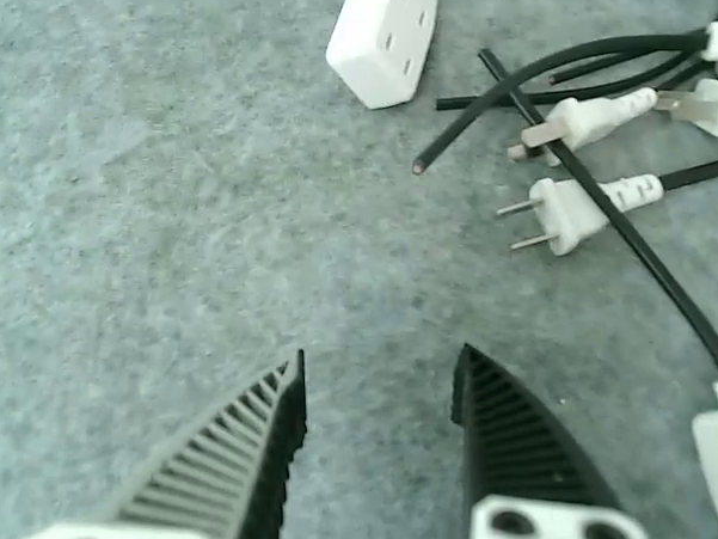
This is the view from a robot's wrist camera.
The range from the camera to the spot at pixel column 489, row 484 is 72 mm.
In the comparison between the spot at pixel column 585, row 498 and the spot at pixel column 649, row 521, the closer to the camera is the spot at pixel column 585, row 498.
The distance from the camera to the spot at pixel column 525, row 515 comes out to 64 mm.
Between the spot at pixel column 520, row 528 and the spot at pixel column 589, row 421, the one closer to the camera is the spot at pixel column 520, row 528.
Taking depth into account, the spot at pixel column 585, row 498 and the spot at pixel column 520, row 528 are 11 mm apart.
